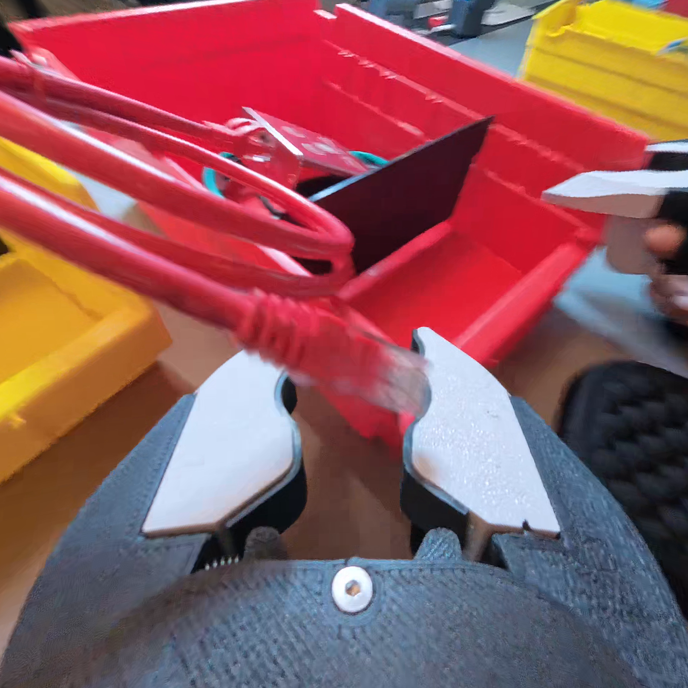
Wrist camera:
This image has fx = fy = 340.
1. Find the depth of the spot at pixel x=387, y=243.
around 231 mm
2. Find the depth of the spot at pixel x=386, y=457.
around 178 mm
3. Find the depth of the spot at pixel x=618, y=285.
around 268 mm
4. Find the depth of the spot at pixel x=97, y=448.
around 172 mm
5. Find the depth of the spot at pixel x=478, y=167.
around 247 mm
6. Find the depth of the spot at pixel x=261, y=233.
around 77 mm
7. The spot at pixel x=608, y=287 — depth?
around 265 mm
8. How far is it from the spot at pixel x=97, y=448 over to the spot at pixel x=387, y=243?
around 201 mm
